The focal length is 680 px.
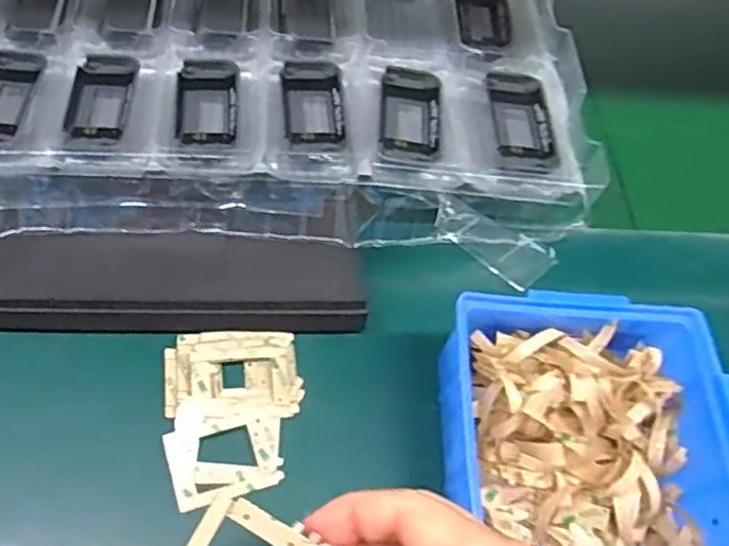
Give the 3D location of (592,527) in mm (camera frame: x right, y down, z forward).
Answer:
(102, 118, 341)

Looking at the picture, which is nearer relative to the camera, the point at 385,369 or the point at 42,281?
the point at 42,281

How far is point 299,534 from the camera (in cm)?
23.5

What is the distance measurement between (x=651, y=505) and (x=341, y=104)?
0.260 metres

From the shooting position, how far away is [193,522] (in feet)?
1.101

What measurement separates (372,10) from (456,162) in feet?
0.474

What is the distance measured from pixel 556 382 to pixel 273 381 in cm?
14.3

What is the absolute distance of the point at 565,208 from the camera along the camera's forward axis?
16.74 inches

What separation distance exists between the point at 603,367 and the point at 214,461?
198 mm

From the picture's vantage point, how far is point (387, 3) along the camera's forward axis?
0.482m

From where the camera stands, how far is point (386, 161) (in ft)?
1.276

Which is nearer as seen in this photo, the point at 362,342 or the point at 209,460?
the point at 209,460

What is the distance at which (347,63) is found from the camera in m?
0.424

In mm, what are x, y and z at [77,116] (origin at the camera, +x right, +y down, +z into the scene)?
(-166, -91, 370)

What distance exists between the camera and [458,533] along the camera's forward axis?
22.3 centimetres

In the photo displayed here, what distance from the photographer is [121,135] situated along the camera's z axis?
1.213 ft

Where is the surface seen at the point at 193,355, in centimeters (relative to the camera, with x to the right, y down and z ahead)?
(-9.6, 4.6, 37.0)

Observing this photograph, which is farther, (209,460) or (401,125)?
(401,125)

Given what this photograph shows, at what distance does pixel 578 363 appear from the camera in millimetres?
350

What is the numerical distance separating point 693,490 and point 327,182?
237 mm

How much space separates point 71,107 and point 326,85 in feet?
0.499
